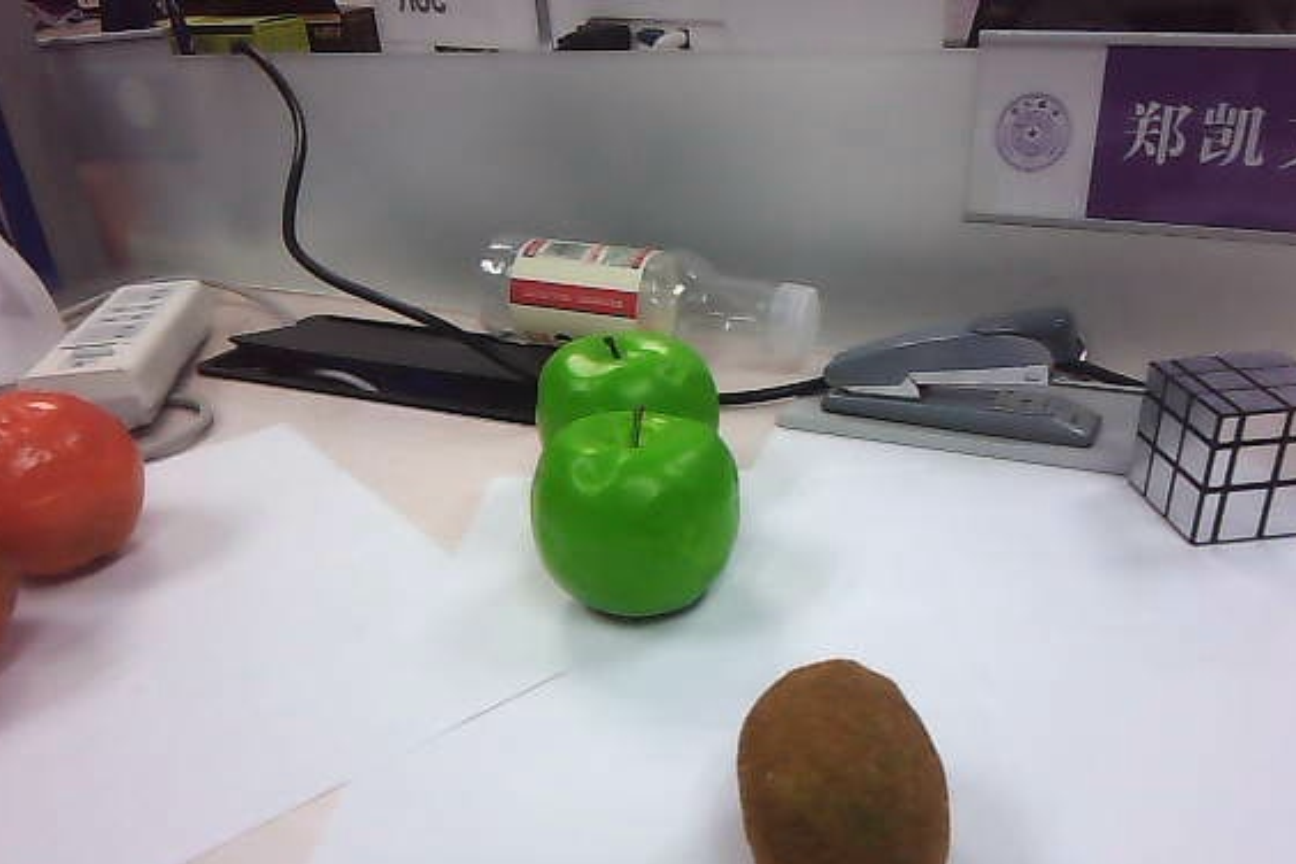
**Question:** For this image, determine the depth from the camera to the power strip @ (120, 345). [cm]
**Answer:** It's 58.2 centimeters away.

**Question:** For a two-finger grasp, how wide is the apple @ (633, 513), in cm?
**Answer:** Approximately 7.5 centimeters.

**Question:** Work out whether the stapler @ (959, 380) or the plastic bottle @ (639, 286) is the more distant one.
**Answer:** Probably the plastic bottle.

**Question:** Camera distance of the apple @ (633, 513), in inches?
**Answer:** It's about 14.3 inches away.

